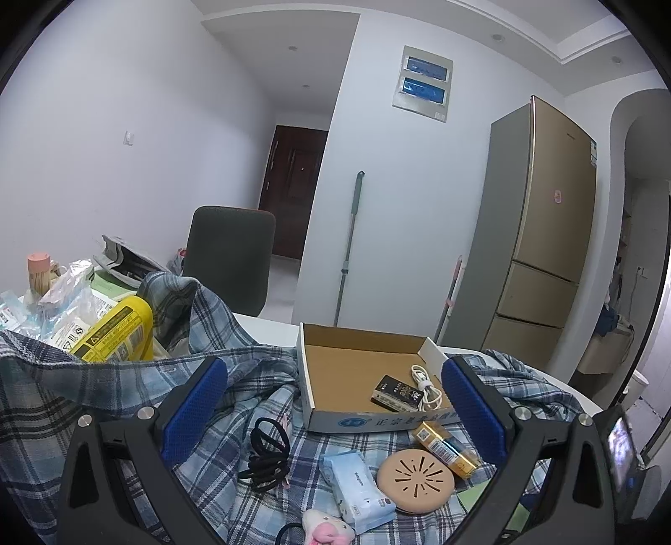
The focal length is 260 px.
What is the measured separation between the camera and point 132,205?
1.315m

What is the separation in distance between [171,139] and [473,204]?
7.236 ft

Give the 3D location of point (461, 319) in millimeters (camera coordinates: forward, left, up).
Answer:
(1340, -718, -209)

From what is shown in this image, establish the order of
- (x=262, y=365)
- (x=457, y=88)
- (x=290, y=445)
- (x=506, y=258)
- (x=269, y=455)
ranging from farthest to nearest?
1. (x=457, y=88)
2. (x=506, y=258)
3. (x=262, y=365)
4. (x=290, y=445)
5. (x=269, y=455)

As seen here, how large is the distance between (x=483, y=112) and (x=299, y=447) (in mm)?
1812

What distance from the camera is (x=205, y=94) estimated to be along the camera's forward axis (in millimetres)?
1624

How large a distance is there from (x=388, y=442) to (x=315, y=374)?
14.1 cm

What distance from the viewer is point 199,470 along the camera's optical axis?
0.500 feet

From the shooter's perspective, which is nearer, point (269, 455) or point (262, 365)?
point (269, 455)

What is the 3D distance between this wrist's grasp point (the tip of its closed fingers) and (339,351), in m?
0.298

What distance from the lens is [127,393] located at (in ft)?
0.394

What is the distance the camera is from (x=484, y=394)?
0.075 meters

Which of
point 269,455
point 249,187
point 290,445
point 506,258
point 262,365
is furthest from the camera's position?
point 249,187

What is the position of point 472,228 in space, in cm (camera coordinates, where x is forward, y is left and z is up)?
(135.3, -81.0, 32.5)

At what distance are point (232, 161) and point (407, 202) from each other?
2.330 meters

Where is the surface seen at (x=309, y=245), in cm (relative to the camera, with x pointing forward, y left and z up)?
(143.6, 14.6, 21.4)

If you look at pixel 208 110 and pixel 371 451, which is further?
pixel 208 110

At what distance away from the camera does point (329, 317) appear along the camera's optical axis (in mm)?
1539

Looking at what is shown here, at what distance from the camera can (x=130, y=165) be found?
1.164 metres

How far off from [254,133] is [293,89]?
0.810m

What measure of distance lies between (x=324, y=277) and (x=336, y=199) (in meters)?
0.446

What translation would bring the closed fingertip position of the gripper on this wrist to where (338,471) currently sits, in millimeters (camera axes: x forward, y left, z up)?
(50, -3, -129)

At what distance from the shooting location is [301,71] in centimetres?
210.2

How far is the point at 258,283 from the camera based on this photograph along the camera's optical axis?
111.4 centimetres

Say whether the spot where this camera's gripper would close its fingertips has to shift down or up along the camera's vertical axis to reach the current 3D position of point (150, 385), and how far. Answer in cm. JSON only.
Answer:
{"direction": "down", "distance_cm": 4.5}

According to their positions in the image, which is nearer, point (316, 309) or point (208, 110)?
point (316, 309)

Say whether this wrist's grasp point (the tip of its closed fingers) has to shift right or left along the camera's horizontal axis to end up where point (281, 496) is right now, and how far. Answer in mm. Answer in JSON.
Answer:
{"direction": "left", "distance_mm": 45}
